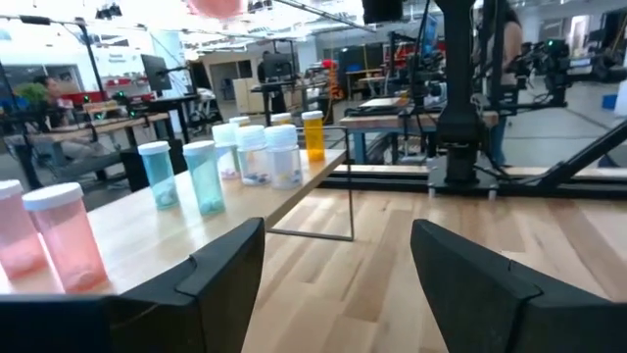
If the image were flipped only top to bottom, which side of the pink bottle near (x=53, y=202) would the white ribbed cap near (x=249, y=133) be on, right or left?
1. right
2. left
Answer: 1
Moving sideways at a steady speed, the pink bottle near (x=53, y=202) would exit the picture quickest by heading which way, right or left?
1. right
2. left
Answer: 2
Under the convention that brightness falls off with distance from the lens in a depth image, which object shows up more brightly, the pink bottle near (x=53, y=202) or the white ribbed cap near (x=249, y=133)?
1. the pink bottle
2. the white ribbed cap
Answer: 1
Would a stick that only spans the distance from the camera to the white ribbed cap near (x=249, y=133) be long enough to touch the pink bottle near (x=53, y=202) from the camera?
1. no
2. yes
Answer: 2
